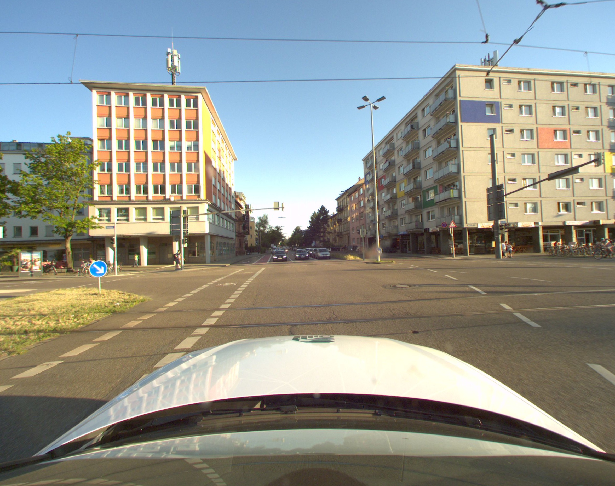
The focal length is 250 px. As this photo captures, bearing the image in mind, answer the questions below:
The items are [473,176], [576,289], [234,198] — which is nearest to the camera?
[576,289]

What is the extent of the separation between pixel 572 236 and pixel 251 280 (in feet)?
125

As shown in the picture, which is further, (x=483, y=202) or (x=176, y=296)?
(x=483, y=202)

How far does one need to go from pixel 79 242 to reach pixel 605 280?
5113 cm

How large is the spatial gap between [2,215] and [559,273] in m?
48.3

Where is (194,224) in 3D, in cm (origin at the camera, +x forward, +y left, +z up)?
(3238, 1443, 232)

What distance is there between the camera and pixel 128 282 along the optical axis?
12762 mm

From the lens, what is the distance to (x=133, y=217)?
104 feet

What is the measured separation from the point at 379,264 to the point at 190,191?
89.1 feet

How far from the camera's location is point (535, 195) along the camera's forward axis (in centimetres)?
2870

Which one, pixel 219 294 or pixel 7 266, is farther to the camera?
pixel 7 266

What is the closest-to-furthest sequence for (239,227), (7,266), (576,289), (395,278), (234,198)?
(576,289)
(395,278)
(7,266)
(234,198)
(239,227)

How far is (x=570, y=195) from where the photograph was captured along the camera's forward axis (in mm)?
29244

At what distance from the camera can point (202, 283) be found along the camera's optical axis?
35.2ft

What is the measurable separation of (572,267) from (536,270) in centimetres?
241

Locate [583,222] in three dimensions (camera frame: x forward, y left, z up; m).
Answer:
(31.27, -34.44, 2.49)

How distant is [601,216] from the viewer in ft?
97.3

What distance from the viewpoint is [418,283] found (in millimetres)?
8568

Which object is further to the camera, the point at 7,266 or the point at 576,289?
the point at 7,266

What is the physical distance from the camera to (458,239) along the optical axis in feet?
111

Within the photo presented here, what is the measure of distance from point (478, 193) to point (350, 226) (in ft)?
137

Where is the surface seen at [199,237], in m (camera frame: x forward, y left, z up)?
(38.96, 16.59, 0.85)

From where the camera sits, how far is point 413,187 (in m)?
35.3
